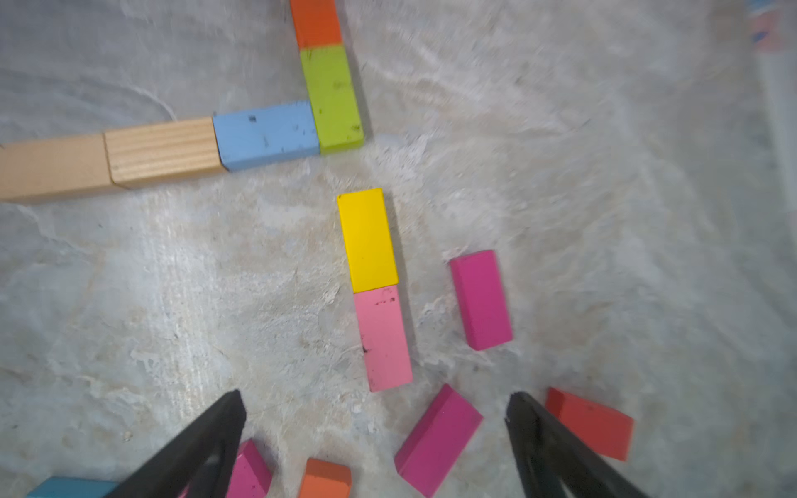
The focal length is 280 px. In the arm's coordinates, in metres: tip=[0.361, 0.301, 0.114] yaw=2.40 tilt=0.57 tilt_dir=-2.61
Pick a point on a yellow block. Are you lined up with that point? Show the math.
Yellow block: pixel (368, 239)
Where the gripper would land: (356, 340)
Gap right in the image ≈ 0.005 m
Gap up in the image ≈ 0.063 m
Image right, in the arm's axes = (cos(yaw), sin(yaw)) = (cos(2.40), sin(2.40)) = (-0.737, 0.675)
Image up, in the arm's axes = (-sin(yaw), cos(yaw)) = (-0.675, -0.737)
Move = gap right × image right + gap up × image up = 0.005 × (-0.737, 0.675) + 0.063 × (-0.675, -0.737) = (-0.046, -0.043) m
New position = tip + move = (0.361, 0.301) + (-0.046, -0.043) = (0.315, 0.258) m
Distance to move = √((-0.046)² + (-0.043)²) = 0.063 m
Lined up (within 0.02 m)? 0.063 ≥ 0.02, so no
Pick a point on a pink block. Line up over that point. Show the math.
Pink block: pixel (382, 339)
Where the gripper would land: (356, 340)
Gap right in the image ≈ 0.015 m
Gap up in the image ≈ 0.004 m
Image right, in the arm's axes = (cos(yaw), sin(yaw)) = (cos(2.40), sin(2.40)) = (-0.737, 0.675)
Image up, in the arm's axes = (-sin(yaw), cos(yaw)) = (-0.675, -0.737)
Move = gap right × image right + gap up × image up = 0.015 × (-0.737, 0.675) + 0.004 × (-0.675, -0.737) = (-0.014, 0.007) m
New position = tip + move = (0.361, 0.301) + (-0.014, 0.007) = (0.347, 0.308) m
Distance to move = √((-0.014)² + 0.007²) = 0.016 m
Lined up already (within 0.02 m)? 0.016 < 0.02, so yes
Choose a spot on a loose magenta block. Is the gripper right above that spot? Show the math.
Loose magenta block: pixel (438, 440)
Where the gripper would land: (356, 340)
Gap right in the image ≈ 0.052 m
Gap up in the image ≈ -0.055 m
Image right, in the arm's axes = (cos(yaw), sin(yaw)) = (cos(2.40), sin(2.40)) = (-0.737, 0.675)
Image up, in the arm's axes = (-sin(yaw), cos(yaw)) = (-0.675, -0.737)
Move = gap right × image right + gap up × image up = 0.052 × (-0.737, 0.675) + (-0.055) × (-0.675, -0.737) = (-0.001, 0.076) m
New position = tip + move = (0.361, 0.301) + (-0.001, 0.076) = (0.360, 0.377) m
Distance to move = √((-0.001)² + 0.076²) = 0.076 m
Lined up (within 0.02 m)? 0.076 ≥ 0.02, so no
